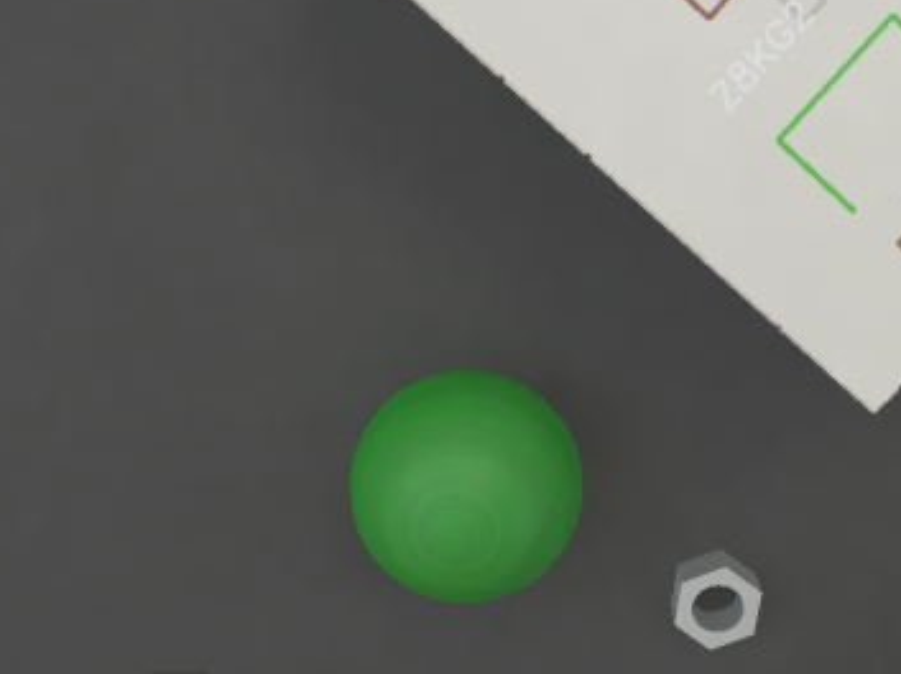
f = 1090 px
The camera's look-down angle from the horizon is 74 degrees.
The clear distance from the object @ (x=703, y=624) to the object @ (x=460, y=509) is 1.8 in.
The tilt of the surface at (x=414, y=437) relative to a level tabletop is 50 degrees.
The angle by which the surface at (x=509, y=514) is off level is 26 degrees.
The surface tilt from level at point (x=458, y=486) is 22 degrees.
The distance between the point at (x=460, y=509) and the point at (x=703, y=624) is 4.4 in.
